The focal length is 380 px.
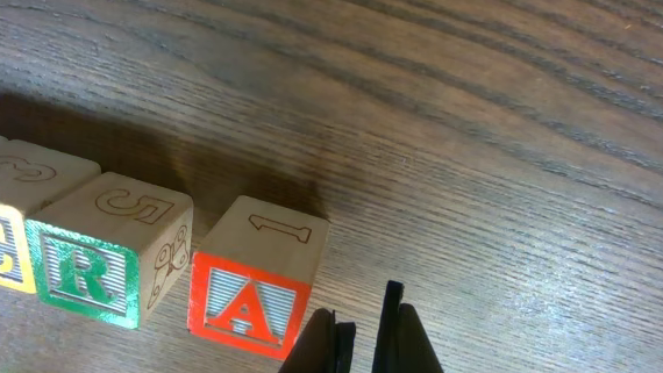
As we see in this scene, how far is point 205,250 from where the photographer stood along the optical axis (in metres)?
0.09

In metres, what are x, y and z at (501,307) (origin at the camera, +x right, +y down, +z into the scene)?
(0.056, 0.040, 0.122)

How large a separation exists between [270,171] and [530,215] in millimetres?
77

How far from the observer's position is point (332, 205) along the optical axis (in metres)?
0.11

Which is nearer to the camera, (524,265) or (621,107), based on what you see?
(621,107)

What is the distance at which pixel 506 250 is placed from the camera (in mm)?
113

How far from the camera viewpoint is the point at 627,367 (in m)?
0.13

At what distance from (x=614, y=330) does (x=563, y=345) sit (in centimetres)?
1.6

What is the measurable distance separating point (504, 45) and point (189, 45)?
3.11 inches

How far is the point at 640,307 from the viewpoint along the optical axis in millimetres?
115

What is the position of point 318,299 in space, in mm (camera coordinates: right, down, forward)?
(-5, 40, 132)

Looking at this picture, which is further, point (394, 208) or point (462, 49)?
point (394, 208)

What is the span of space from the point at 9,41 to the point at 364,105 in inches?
3.94

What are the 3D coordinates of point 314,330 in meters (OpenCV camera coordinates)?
(-0.003, 0.029, 0.076)

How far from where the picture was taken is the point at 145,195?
114 mm

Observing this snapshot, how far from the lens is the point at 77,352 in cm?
16.6

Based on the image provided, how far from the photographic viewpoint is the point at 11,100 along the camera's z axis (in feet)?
0.38

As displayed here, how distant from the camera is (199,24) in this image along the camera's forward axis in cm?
9.7

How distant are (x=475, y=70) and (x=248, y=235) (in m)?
0.07

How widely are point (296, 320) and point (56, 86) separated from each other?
3.77 inches
